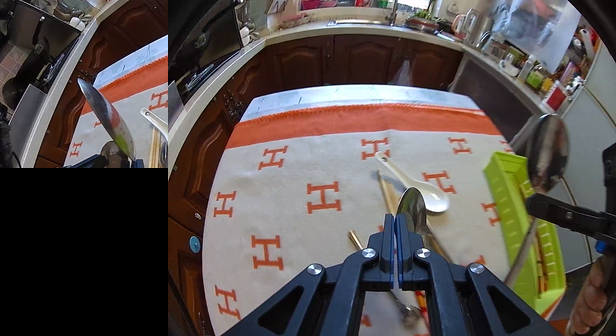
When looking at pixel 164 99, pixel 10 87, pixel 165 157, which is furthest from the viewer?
pixel 10 87

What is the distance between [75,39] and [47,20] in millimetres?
211

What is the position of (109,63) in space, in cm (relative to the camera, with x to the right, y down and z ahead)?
(13.9, -11.4, 95.9)

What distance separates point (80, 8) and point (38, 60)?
541 millimetres

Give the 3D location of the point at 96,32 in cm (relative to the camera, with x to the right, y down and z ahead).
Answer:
(6.0, -29.6, 97.6)

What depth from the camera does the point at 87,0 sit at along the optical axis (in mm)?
1129

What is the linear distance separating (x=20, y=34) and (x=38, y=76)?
1.272 feet

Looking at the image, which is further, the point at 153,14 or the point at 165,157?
the point at 153,14

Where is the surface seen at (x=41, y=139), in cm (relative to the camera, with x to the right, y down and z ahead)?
(-15.2, 18.1, 56.4)

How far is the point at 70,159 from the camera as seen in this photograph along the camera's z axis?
1.473 feet

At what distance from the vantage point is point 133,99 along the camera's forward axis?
37.7 centimetres

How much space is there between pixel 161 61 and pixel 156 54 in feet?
0.17

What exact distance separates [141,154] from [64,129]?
0.43 m

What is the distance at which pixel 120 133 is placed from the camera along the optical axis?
0.11 meters

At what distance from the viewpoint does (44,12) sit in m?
0.93

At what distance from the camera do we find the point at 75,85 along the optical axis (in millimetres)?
760

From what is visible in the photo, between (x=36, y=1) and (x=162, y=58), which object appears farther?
(x=36, y=1)

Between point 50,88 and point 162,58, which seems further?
point 50,88

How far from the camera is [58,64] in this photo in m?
0.96

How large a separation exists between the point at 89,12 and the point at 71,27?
25.2 cm

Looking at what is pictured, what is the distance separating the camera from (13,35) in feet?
3.88

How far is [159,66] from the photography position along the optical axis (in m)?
0.37

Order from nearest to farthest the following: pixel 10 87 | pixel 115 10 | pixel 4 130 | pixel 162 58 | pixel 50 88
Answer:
1. pixel 4 130
2. pixel 162 58
3. pixel 50 88
4. pixel 115 10
5. pixel 10 87
